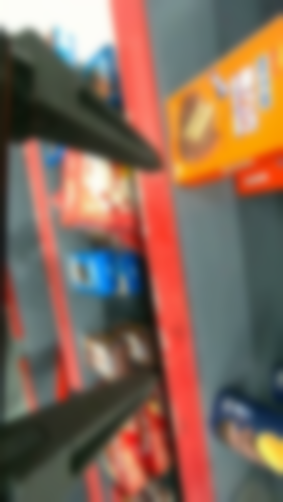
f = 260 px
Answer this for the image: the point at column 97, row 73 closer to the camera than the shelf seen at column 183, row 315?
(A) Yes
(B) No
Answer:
(B)
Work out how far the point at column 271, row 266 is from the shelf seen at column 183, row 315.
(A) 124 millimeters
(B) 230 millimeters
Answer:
(B)
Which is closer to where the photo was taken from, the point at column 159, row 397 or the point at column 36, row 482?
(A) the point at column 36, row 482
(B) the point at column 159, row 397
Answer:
(A)
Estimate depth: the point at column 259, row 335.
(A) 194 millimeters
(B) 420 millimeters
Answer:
(B)
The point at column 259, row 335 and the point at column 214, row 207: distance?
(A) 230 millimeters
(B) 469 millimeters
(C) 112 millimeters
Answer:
(A)
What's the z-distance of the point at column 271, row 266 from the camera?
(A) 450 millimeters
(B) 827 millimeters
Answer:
(A)
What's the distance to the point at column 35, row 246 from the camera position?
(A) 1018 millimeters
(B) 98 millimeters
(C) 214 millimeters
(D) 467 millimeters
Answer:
(A)
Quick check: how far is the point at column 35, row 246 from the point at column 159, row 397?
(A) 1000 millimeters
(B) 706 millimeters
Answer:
(B)
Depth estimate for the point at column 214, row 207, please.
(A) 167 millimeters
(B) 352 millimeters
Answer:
(B)
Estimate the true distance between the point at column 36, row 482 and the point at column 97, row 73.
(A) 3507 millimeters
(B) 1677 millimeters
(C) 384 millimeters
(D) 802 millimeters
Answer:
(D)
